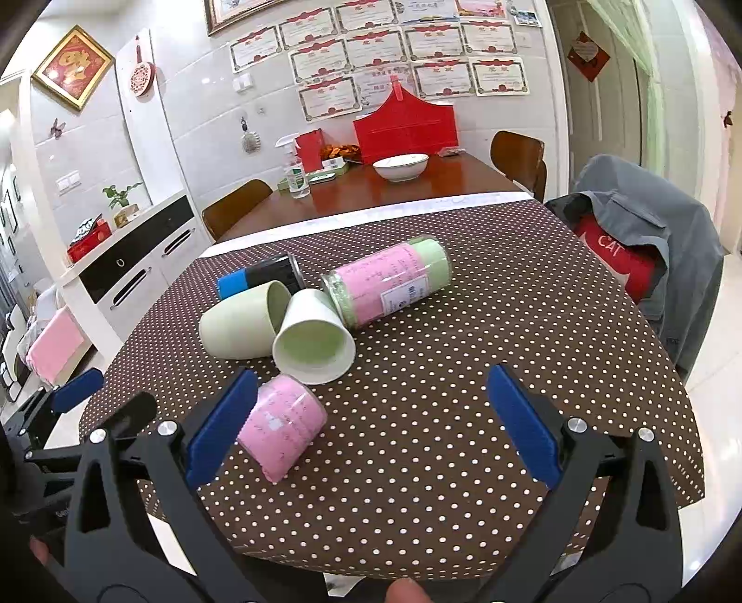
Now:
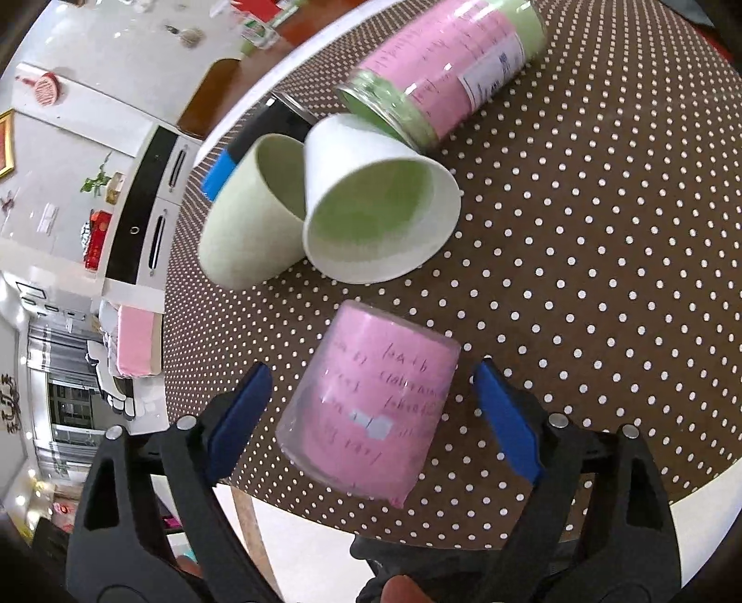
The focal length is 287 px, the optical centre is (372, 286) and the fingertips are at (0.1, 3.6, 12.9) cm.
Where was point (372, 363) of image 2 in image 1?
[283, 396]
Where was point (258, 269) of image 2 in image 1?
[237, 350]
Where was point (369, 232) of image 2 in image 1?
[305, 356]
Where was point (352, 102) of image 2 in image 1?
[324, 287]
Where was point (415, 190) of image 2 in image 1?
[336, 345]
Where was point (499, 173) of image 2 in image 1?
[384, 351]
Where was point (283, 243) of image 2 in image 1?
[261, 342]
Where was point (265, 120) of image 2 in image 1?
[276, 268]
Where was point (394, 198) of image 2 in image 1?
[324, 345]
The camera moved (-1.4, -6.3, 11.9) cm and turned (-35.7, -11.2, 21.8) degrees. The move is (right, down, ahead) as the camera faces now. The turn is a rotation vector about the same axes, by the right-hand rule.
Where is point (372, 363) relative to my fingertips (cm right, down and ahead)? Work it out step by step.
Same point in image 1: (283, 396)
Lens distortion: too large to triangulate
Estimated depth ≈ 9.7 cm
Right of the camera = (x − centre x) × depth / focal length = (372 − 372) × 9.7 / 287 = 0.0 cm
Down from the camera = (y − centre y) × depth / focal length = (363 − 286) × 9.7 / 287 = 2.6 cm
From the fingertips = (right, down, depth) − fingertips = (0.0, 2.6, 9.7) − (0.1, 3.6, 12.9) = (-0.1, -1.0, -3.2) cm
If I closed now, would that point be between the fingertips? maybe
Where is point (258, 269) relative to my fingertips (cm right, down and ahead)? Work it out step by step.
Same point in image 1: (237, 350)
Lens distortion: too large to triangulate
Estimated depth ≈ 18.2 cm
Right of the camera ≈ -7.7 cm
Down from the camera ≈ -1.1 cm
From the fingertips = (right, down, depth) − fingertips = (-7.7, -1.1, 18.2) − (0.1, 3.6, 12.9) = (-7.8, -4.7, 5.3) cm
If I closed now, would that point be between the fingertips? no
